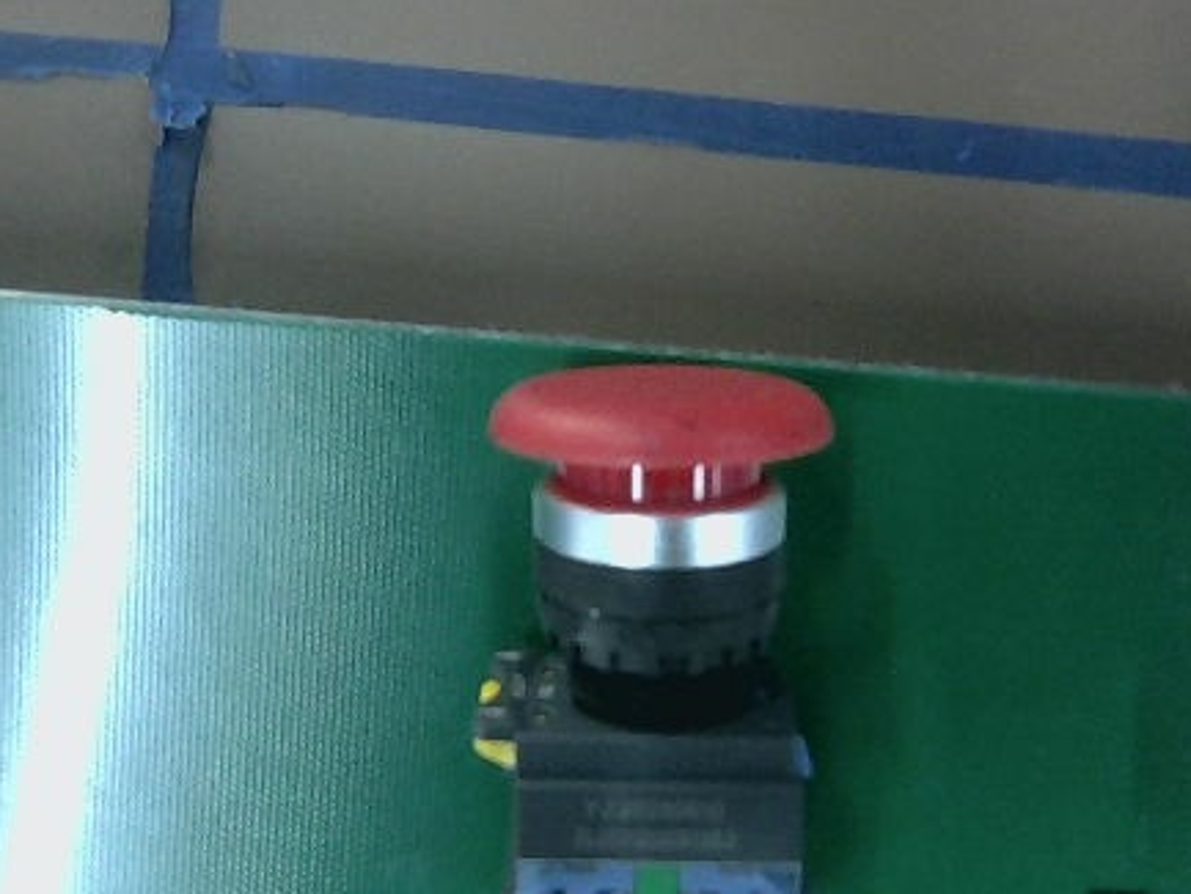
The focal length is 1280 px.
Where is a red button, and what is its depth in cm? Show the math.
Position in the image: (636, 435)
Endpoints: (490, 428), (828, 442)
Size in the image = sqrt((828 - 490)**2 + (442 - 428)**2) = 338 px
True size ~ 4.3 cm
Distance = focal length * true size / size in the image = 1280 * 4.3 / 338 = 16.3 cm
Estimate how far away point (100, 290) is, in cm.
23.7
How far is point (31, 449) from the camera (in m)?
0.17
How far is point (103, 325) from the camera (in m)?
0.17
